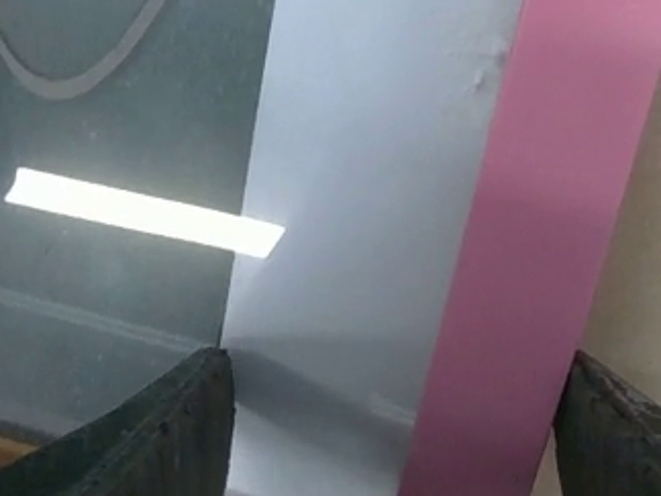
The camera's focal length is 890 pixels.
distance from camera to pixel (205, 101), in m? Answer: 0.142 metres.
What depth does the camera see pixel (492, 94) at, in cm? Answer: 13.2 centimetres.
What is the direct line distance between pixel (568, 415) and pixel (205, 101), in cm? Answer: 7.6 centimetres.
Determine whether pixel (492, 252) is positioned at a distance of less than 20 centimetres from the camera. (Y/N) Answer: Y.
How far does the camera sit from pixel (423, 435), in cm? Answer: 14.1 centimetres.
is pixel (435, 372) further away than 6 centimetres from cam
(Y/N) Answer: Y.
